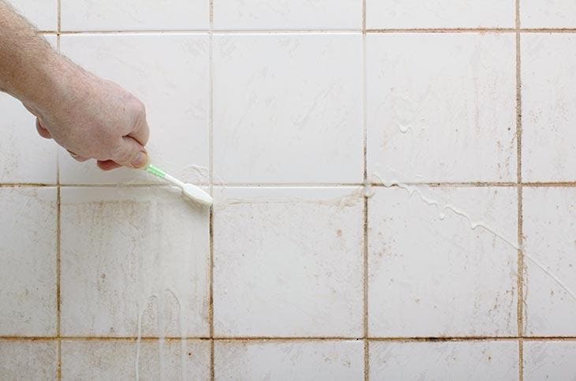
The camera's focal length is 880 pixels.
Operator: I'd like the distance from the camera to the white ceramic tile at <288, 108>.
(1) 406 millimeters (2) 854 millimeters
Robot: 2
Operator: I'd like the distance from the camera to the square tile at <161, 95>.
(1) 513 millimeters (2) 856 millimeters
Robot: 2
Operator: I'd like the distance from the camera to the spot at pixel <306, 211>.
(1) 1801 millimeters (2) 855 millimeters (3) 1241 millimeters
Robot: 2
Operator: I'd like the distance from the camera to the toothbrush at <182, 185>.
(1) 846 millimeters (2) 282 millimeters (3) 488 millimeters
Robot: 1
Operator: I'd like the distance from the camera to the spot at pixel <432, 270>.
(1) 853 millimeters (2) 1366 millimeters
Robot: 1
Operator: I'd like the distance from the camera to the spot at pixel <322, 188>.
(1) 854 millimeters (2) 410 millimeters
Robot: 1
